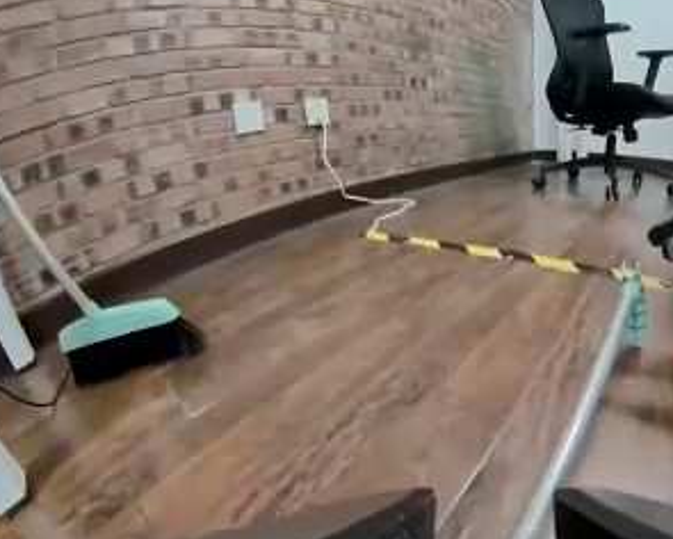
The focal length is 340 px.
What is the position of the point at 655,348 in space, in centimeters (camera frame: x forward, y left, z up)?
(29.5, -38.9, -9.0)

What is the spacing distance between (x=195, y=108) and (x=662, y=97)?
4.924 ft

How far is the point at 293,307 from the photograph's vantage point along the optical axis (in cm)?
64.1

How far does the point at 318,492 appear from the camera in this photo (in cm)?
27.2

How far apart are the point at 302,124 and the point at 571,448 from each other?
1.18m

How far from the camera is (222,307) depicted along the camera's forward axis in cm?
70.4

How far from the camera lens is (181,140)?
94.9 centimetres

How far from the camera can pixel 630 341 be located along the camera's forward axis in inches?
12.60

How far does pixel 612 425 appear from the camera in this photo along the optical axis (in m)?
0.23

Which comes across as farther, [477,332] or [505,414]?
[477,332]

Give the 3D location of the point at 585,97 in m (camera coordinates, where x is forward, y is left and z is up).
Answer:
(1.050, -0.887, 0.721)

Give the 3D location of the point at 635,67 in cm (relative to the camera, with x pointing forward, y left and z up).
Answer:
(151.5, -172.1, 141.1)

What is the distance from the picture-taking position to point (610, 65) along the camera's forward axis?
1.16 metres

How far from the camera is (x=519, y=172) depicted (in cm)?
179.5

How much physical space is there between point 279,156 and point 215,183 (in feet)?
0.73

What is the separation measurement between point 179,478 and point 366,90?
1.33 m

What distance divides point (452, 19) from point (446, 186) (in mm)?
854

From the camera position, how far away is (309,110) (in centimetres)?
116.7

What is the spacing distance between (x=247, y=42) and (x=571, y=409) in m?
1.20

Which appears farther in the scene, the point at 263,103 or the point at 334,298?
the point at 263,103

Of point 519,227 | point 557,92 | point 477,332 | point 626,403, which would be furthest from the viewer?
point 557,92

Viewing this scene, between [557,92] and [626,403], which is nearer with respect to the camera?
[626,403]

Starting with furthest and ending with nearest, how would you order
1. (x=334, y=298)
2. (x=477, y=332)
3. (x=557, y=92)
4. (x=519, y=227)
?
(x=557, y=92), (x=519, y=227), (x=334, y=298), (x=477, y=332)
